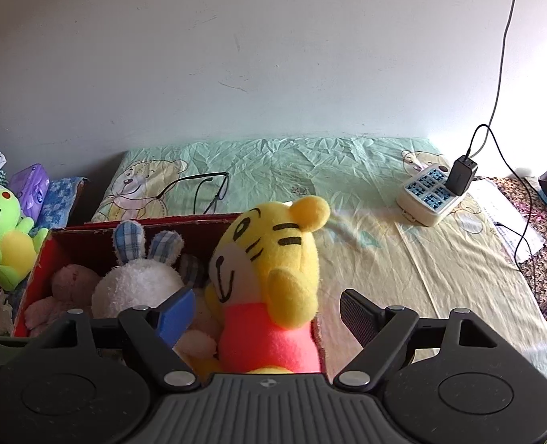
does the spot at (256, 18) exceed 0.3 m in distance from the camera Yes.
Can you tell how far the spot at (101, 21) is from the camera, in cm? The spot at (101, 21) sits about 42 cm away.
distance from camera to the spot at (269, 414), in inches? Maybe 2 in.
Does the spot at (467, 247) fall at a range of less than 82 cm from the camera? Yes.
